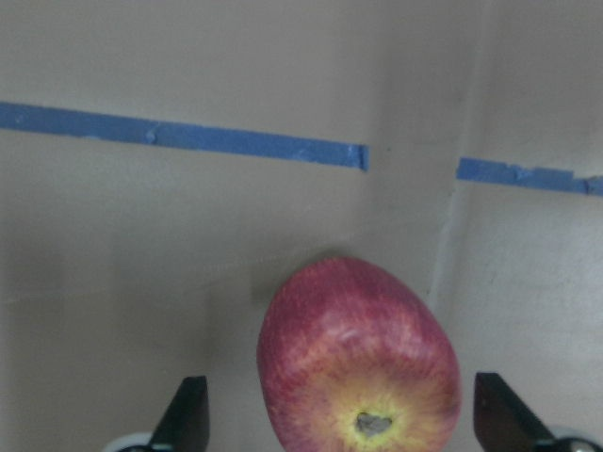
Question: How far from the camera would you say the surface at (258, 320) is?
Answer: 7.8 inches

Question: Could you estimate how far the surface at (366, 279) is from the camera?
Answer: 6.4 inches

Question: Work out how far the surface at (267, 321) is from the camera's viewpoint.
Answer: 6.6 inches

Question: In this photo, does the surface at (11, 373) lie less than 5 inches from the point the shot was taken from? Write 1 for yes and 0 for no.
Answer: 0

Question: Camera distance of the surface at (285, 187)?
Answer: 7.4 inches

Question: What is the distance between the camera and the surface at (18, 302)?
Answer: 7.1 inches

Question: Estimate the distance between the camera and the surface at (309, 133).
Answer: 7.3 inches

